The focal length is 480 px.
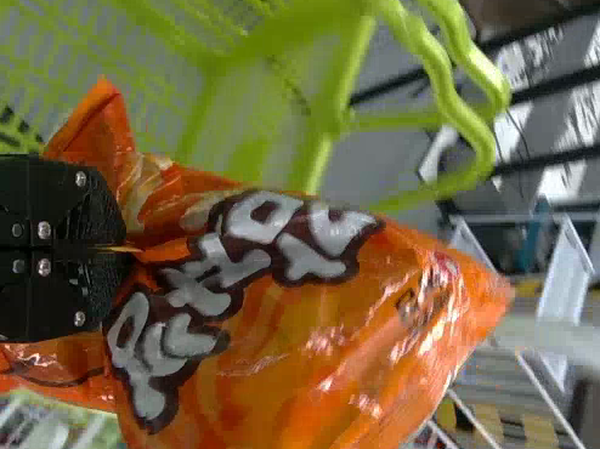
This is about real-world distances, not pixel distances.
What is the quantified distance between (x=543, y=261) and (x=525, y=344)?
7.171 ft

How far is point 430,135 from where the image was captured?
2.148 meters

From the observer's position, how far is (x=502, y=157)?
251.1 centimetres

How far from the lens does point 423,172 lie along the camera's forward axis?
6.730 feet

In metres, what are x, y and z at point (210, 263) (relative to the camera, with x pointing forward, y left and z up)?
(0.160, 0.030, -0.013)

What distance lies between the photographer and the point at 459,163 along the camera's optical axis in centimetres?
224.1

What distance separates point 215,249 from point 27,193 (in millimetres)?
59

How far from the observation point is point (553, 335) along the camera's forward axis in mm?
246

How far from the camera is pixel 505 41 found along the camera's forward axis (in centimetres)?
128.9

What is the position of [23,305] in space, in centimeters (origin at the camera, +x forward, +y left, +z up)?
(12.6, 7.5, -2.2)

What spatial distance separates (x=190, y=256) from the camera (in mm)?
162

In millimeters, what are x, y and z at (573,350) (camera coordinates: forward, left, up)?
(237, -136, -63)

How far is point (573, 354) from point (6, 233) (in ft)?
0.815

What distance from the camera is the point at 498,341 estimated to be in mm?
260

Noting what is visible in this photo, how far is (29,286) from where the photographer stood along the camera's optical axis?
0.127 m
